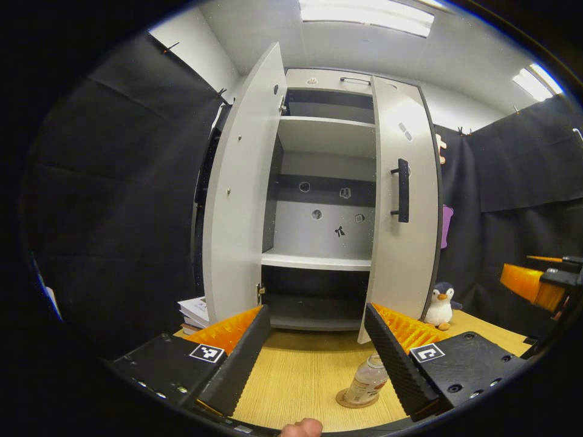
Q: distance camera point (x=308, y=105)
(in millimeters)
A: Point (x=308, y=105) sits about 591 millimeters away.
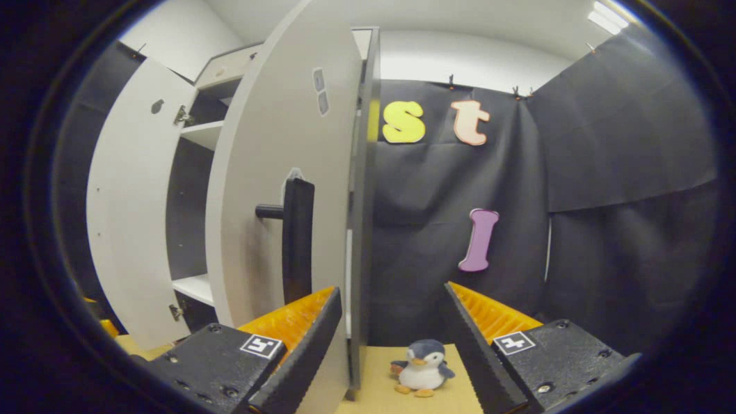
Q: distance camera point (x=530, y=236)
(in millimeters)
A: Point (x=530, y=236) sits about 758 millimeters away.
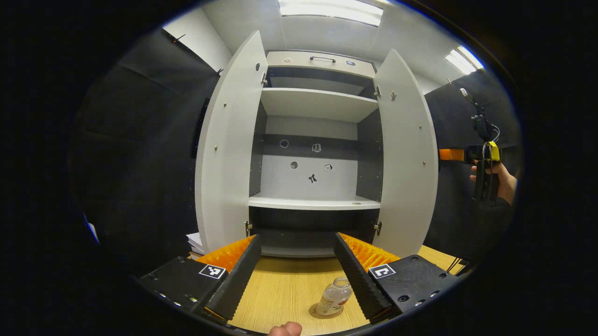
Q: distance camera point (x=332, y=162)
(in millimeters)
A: Point (x=332, y=162) sits about 712 millimeters away.
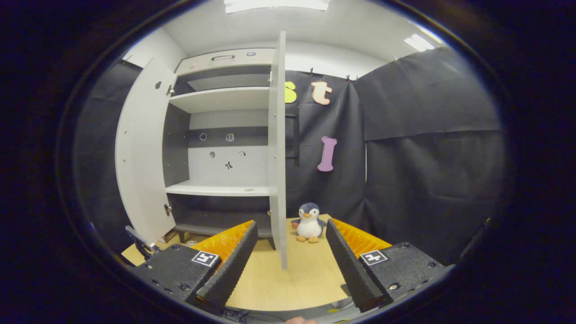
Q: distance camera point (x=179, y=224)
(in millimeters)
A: Point (x=179, y=224) sits about 523 millimeters away.
